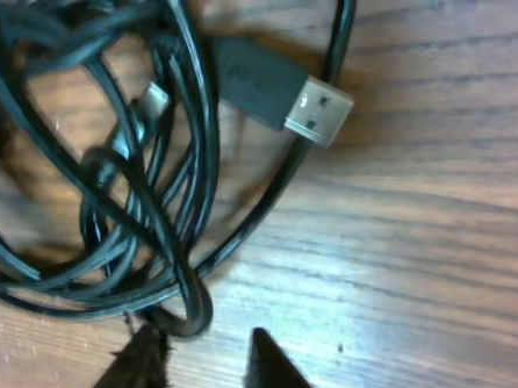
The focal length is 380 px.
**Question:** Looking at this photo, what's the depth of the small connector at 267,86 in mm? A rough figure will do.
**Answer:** Close to 94 mm.

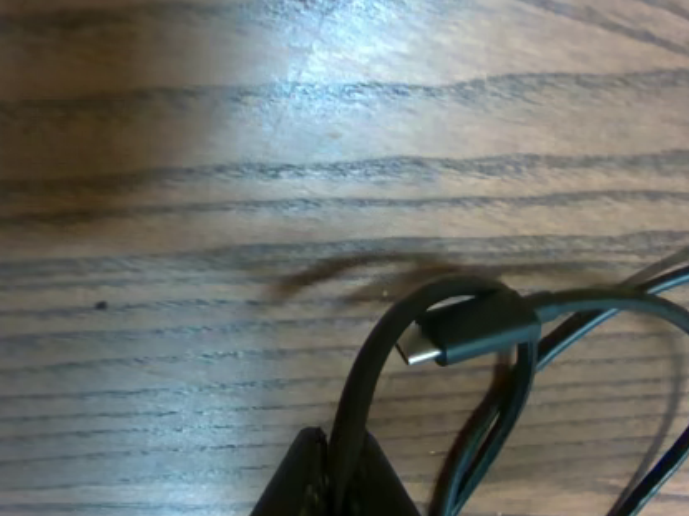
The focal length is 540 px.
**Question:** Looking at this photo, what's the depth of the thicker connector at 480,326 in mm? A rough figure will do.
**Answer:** Close to 108 mm.

